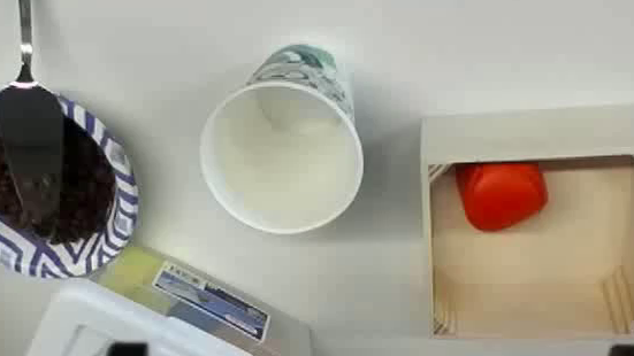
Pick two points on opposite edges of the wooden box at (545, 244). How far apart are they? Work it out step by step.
True size ≈ 15.0 cm
Edges: (543, 110), (547, 338)
Apparent size = √((547 - 543)² + (338 - 110)²) = 228 px
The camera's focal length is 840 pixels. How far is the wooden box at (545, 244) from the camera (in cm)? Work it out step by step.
Distance = focal length × true size / apparent size = 840 × 15.0 / 228 = 55.3 cm
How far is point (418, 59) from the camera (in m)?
0.519
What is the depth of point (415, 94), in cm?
53.2
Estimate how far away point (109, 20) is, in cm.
54.7
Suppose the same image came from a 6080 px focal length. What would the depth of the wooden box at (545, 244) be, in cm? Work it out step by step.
Distance = focal length × true size / apparent size = 6080 × 15.0 / 228 = 400.0 cm
